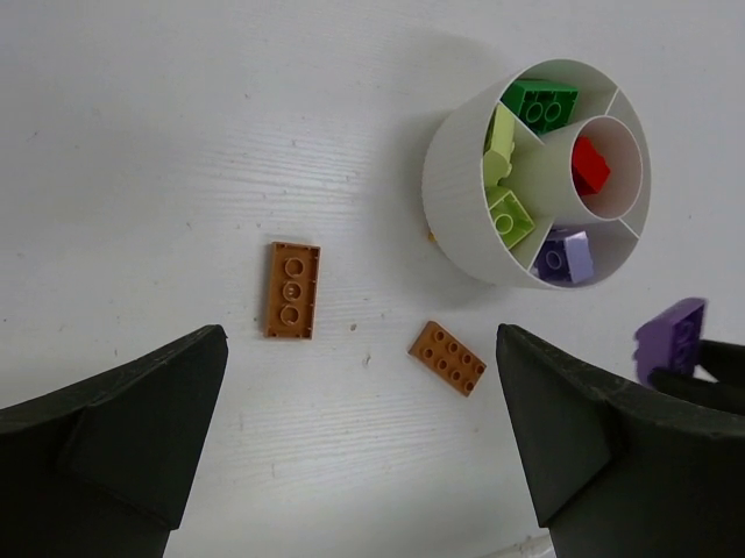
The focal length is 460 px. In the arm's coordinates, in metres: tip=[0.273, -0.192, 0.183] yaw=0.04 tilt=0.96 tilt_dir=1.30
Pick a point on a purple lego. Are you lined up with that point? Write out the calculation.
Purple lego: pixel (668, 337)
Going straight down, the gripper lands at: (266, 312)
Gap right in the image ~ 0.195 m
Gap up in the image ~ -0.013 m
Image right, in the arm's axes = (cos(yaw), sin(yaw)) = (cos(0.04), sin(0.04)) = (0.999, 0.040)
Image up, in the arm's axes = (-sin(yaw), cos(yaw)) = (-0.040, 0.999)
Move = gap right * image right + gap up * image up = 0.195 * (0.999, 0.040) + (-0.013) * (-0.040, 0.999) = (0.195, -0.005) m
Target = tip + move = (0.273, -0.192) + (0.195, -0.005) = (0.468, -0.197) m
Length of the move = sqrt(0.195**2 + (-0.005)**2) = 0.195 m
Lined up (within 0.02 m)? 0.195 >= 0.02, so no
